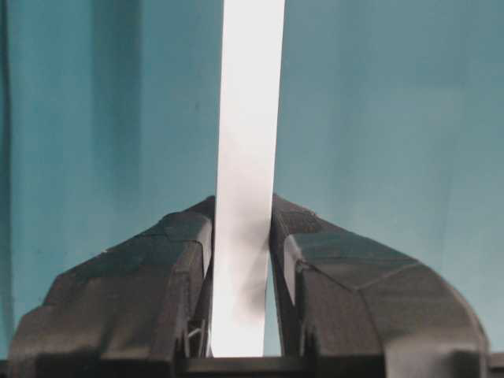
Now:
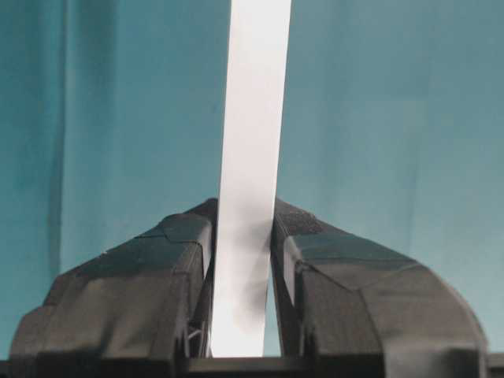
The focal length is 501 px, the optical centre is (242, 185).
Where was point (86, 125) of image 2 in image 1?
[34, 109]
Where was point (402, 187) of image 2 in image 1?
[437, 181]
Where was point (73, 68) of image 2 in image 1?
[14, 35]
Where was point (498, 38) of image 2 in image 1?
out of view
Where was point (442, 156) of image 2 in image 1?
[489, 140]
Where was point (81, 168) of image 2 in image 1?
[32, 164]
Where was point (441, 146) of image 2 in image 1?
[487, 127]
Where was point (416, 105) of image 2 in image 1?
[457, 76]
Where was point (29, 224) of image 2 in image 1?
out of view
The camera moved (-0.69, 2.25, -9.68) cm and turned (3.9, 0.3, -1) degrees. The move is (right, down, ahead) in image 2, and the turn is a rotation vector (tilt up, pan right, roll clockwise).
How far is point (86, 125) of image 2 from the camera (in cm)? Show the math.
In image 1: (34, 109)
Lens distortion: small
Corrected for the turn = (34, 109) rotated by (-3.9, -0.3, 1) degrees = (34, 140)
Disparity in x = 34 - 86 = -52 px
Pixels from centre = 34 - 242 = -208 px
Depth = (focal length * move right - pixels from centre * move ahead) / disparity = (501 * (-0.69) - (-208) * (-9.68)) / (-52) = (-345.69 - 2013.44) / (-52) = -2359.13 / (-52) = 45.4 cm
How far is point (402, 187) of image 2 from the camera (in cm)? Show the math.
In image 1: (437, 181)
Lens distortion: small
Corrected for the turn = (437, 181) rotated by (-3.9, -0.3, 1) degrees = (434, 218)
Disparity in x = 434 - 402 = 32 px
Pixels from centre = 434 - 242 = 192 px
Depth = (focal length * move right - pixels from centre * move ahead) / disparity = (501 * (-0.69) - 192 * (-9.68)) / 32 = (-345.69 - (-1858.56)) / 32 = 1512.87 / 32 = 47.3 cm
